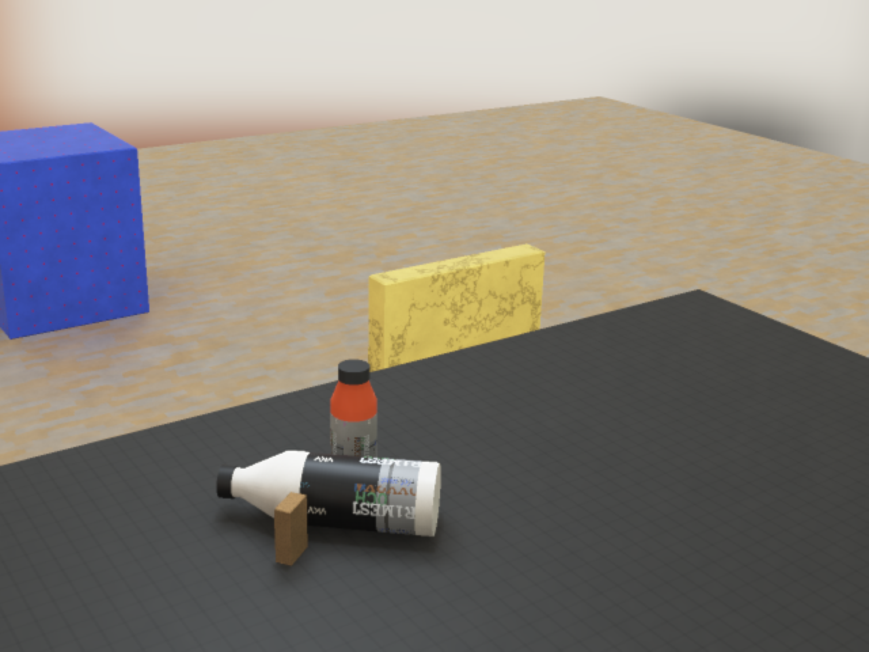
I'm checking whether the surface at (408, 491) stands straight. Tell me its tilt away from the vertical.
41 degrees
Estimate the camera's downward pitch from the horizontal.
22 degrees
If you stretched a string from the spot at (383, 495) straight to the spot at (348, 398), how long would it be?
12 centimetres
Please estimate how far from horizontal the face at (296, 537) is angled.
90 degrees
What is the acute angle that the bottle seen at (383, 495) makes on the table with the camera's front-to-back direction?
84 degrees
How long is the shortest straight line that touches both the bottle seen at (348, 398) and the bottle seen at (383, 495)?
3 centimetres
